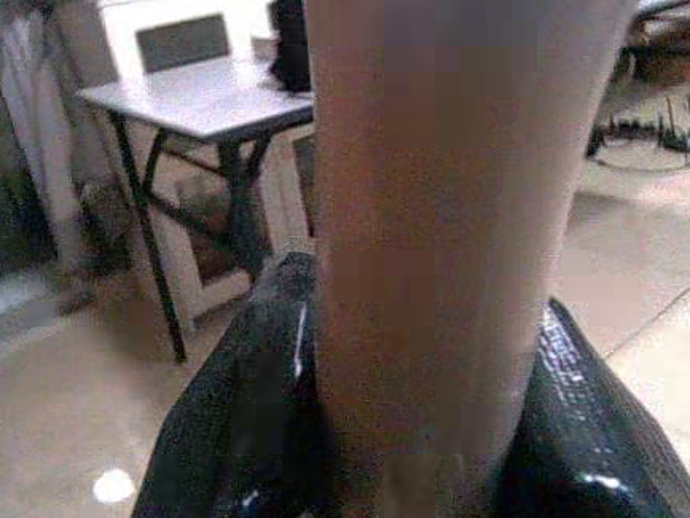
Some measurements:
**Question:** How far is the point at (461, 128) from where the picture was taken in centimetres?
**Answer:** 5.7 centimeters from the camera.

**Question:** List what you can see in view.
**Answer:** A pale brownish cylindrical object, black gripper fingers, a light-topped table with dark legs, a dark item on the table, and a tiled floor.

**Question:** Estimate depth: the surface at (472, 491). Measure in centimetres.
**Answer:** Approximately 6.4 centimeters.

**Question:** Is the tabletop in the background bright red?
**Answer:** No, the tabletop is a pale whitish grey.

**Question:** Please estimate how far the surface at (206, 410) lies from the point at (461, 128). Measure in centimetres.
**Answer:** The distance is about 3.5 centimeters.

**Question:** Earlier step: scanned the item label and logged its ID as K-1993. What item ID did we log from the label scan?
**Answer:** The logged item ID was K-1993.

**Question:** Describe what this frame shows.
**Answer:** A blurry indoor view with a large pale brownish cylindrical object held between two shiny black gripper fingers, and a light-topped table with dark legs behind it on a tiled floor.

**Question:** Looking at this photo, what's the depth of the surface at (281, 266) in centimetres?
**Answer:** Approximately 7.9 centimeters.

